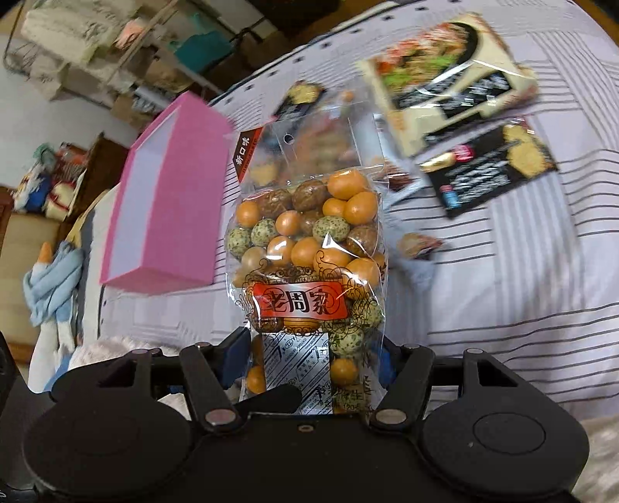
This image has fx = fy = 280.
Seen from the camera, the surface at (390, 129) lies at a depth of 249 mm.
Relative to the surface at (408, 380), the surface at (71, 295) is further back by 750 mm.
From the surface at (408, 380) to the surface at (255, 34) it is 1880 mm.
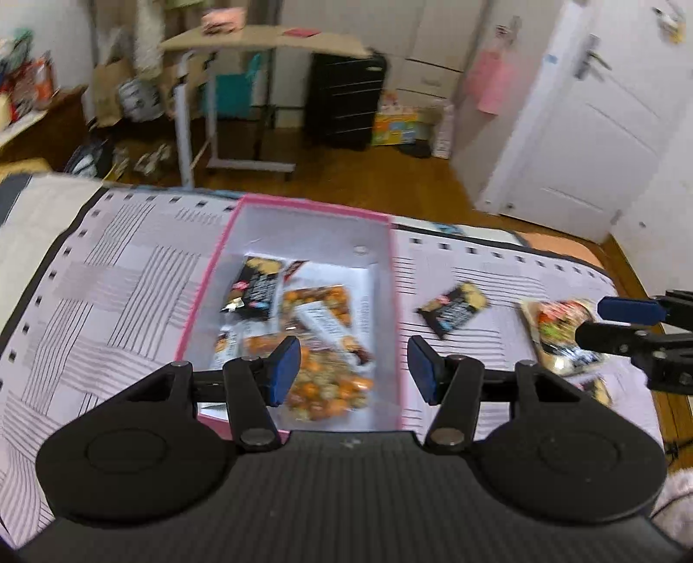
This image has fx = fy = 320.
Seen from the camera, the surface at (454, 98) lies at a depth of 1597 mm.
From the surface at (478, 353) to the surface at (282, 223) it is 326 mm.
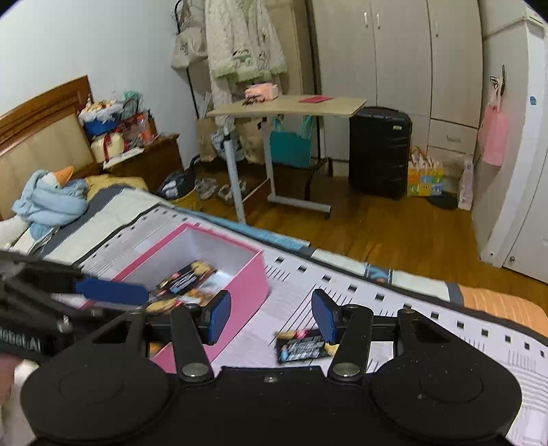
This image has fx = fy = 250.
Seen from the camera, the surface at (381, 82) lies at a depth of 1189 mm.
From the surface at (366, 215) to the surface at (266, 310) it is 1073 mm.
